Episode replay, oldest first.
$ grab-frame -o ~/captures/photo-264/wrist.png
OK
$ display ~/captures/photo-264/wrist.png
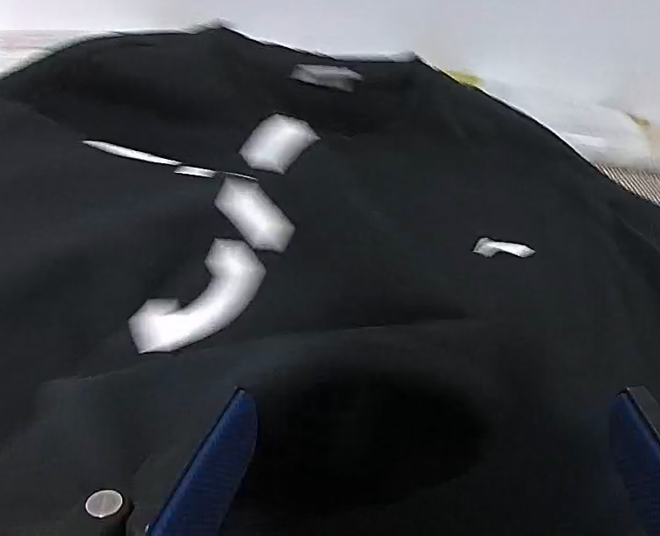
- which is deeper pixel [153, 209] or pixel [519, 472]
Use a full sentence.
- Out of pixel [153, 209] and pixel [519, 472], the one further from the camera is pixel [153, 209].
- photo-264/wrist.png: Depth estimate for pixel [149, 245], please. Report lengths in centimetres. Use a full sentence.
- By my estimate, pixel [149, 245] is 27 cm from the camera.
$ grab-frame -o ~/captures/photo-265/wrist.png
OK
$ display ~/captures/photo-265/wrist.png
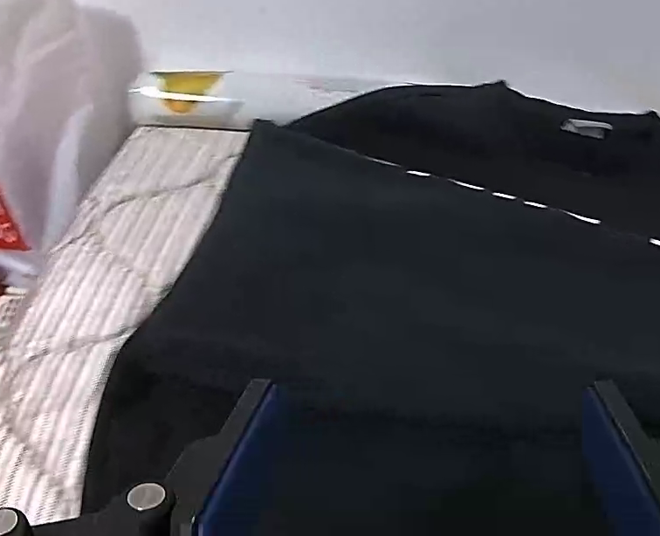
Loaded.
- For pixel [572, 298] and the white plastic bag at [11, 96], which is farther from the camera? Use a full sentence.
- Seen from the camera, of pixel [572, 298] and the white plastic bag at [11, 96] the further one is the white plastic bag at [11, 96].
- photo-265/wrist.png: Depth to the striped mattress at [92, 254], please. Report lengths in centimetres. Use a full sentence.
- The camera sees the striped mattress at [92, 254] at a depth of 37 cm.
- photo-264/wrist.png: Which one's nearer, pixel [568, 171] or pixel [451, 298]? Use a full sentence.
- Comparing pixel [568, 171] and pixel [451, 298], the smaller distance from the camera belongs to pixel [451, 298].
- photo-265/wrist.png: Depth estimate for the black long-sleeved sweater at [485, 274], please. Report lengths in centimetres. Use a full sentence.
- The black long-sleeved sweater at [485, 274] lies at roughly 33 cm from the camera.
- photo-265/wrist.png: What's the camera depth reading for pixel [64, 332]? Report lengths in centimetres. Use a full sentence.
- Pixel [64, 332] is at a depth of 32 cm.
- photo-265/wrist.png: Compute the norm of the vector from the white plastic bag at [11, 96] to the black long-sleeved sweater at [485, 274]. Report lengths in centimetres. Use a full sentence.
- As the crow flies, the white plastic bag at [11, 96] to the black long-sleeved sweater at [485, 274] is 43 cm.
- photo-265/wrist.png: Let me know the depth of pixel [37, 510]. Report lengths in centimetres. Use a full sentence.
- Pixel [37, 510] has a depth from the camera of 23 cm.
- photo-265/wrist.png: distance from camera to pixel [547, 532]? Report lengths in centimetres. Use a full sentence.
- The depth at pixel [547, 532] is 21 cm.
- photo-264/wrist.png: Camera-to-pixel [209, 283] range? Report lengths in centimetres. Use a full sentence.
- Pixel [209, 283] appears at a camera distance of 26 cm.
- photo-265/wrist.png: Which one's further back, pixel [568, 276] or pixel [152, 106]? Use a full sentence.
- Measured from the camera, the farther of pixel [568, 276] and pixel [152, 106] is pixel [152, 106].
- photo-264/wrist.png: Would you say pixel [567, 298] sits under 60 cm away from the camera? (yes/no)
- yes
